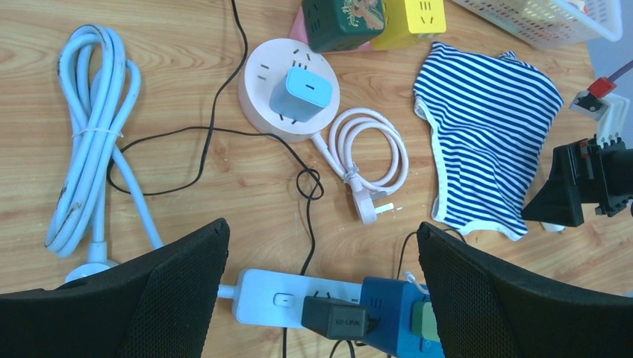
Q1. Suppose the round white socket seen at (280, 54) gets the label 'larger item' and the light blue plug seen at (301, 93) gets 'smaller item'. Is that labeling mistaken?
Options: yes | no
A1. no

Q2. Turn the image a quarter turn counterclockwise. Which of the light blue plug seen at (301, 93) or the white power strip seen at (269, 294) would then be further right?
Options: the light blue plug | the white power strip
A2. the white power strip

